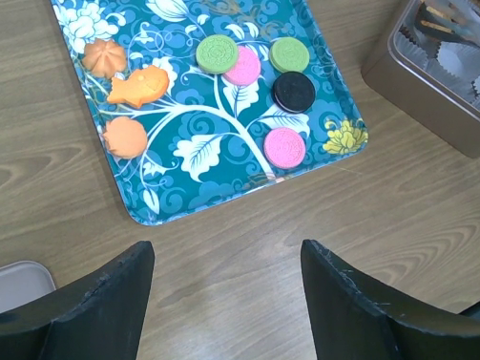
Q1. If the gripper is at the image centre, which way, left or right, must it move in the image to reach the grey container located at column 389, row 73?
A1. right

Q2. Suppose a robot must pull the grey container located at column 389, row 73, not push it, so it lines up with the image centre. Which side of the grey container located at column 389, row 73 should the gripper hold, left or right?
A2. left

